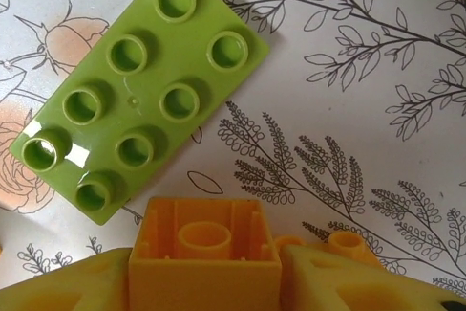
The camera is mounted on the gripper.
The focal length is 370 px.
Looking through the camera, the flat lime green brick near (138, 126) is about 91 millimeters away.
The flat lime green brick near (138, 126) is approximately 31 millimeters in width.
Physically, the flat lime green brick near (138, 126) is about 61 millimeters in length.
From where the picture was taken, the orange-yellow brick near (201, 251) is about 76 millimeters away.
